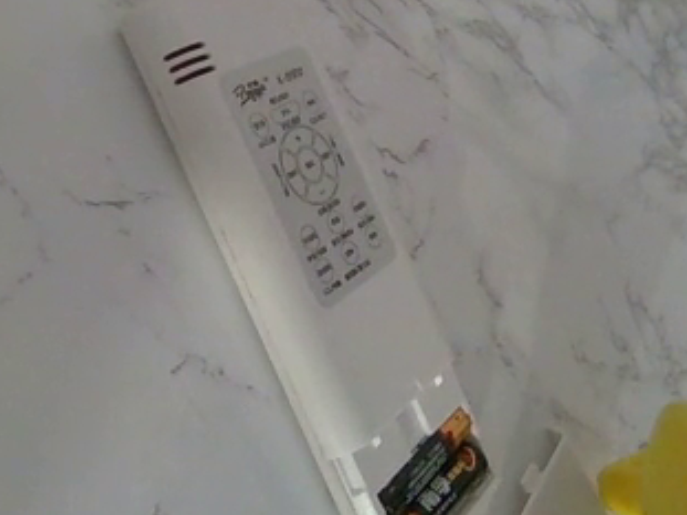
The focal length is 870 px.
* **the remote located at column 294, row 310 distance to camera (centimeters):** 20.4
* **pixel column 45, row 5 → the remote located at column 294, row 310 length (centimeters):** 9.1
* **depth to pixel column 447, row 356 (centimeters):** 24.1
